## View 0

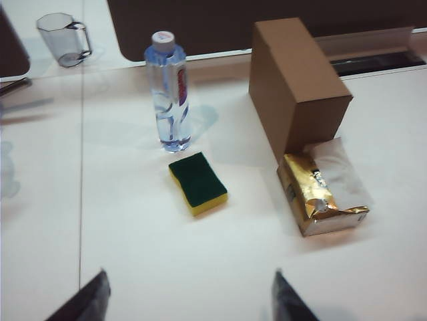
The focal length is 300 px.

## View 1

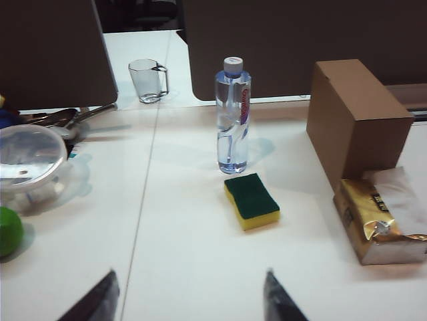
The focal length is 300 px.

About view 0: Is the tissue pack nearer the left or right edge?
Right.

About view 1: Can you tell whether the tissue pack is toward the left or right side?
Right.

